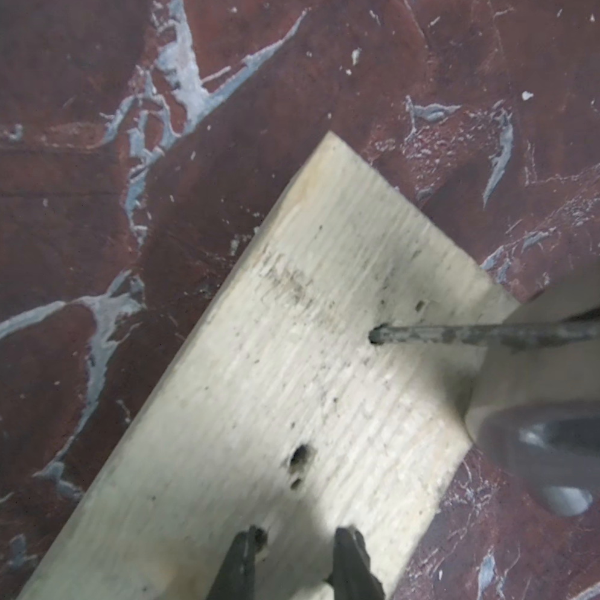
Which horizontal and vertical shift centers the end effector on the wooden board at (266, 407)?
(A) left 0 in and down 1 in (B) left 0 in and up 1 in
B
